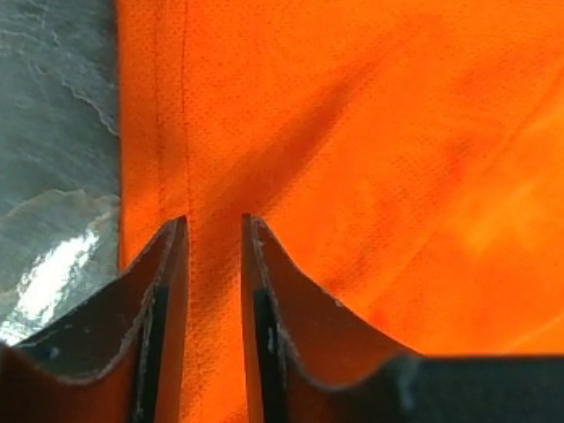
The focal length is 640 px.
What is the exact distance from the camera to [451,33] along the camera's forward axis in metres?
0.18

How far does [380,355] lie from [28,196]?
4.24 inches

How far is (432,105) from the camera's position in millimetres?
184

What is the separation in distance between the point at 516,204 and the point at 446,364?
7.42 inches

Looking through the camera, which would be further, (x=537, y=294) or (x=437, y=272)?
(x=537, y=294)

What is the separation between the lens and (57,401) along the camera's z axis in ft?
0.14

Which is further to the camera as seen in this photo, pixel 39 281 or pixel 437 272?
pixel 437 272

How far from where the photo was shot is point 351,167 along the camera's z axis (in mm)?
179

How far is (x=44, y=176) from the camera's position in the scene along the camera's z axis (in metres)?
0.15

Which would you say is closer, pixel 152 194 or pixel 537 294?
pixel 152 194

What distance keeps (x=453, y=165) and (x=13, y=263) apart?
4.98 inches

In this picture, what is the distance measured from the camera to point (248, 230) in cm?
13.4

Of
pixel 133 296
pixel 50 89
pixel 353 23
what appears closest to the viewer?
pixel 133 296

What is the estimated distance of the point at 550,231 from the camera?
22.5cm

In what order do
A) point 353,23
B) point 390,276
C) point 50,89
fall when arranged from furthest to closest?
point 390,276 > point 353,23 > point 50,89

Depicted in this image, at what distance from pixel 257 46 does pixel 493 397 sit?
133mm

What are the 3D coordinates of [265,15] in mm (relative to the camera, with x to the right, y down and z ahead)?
(-4, -49, 154)

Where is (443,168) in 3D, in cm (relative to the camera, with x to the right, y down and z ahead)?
(4.7, -1.3, 19.2)

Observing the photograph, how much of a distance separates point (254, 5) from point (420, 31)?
0.159ft

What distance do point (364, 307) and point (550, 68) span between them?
0.09 meters

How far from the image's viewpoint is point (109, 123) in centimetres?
15.3

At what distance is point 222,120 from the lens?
15.9 centimetres

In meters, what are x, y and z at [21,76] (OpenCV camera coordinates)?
(-0.060, -0.031, 0.139)
